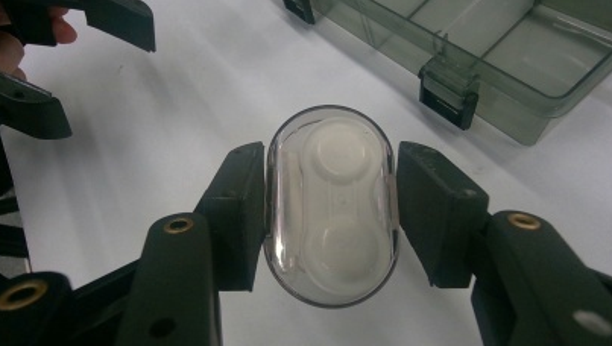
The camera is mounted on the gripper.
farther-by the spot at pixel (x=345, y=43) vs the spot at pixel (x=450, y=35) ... 6.6 cm
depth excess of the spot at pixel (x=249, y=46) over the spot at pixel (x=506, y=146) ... 8.2 cm
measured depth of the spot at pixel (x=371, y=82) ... 18.1 cm
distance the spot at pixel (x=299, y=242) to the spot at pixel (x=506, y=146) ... 11.1 cm
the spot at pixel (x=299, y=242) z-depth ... 8.7 cm
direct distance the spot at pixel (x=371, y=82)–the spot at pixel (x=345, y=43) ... 3.5 cm
